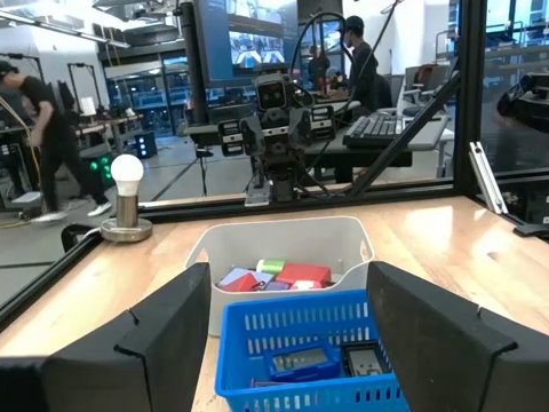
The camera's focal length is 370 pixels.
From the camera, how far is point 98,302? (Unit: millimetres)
I'd say 481 mm.
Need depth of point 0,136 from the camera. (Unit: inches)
Its depth is about 140.1 in.
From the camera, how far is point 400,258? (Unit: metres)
Estimated at 0.523 m.
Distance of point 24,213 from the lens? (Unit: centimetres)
Its depth is about 363.9 cm.
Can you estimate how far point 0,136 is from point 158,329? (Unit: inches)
About 177.0 in apart.
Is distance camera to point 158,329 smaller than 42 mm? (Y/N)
N
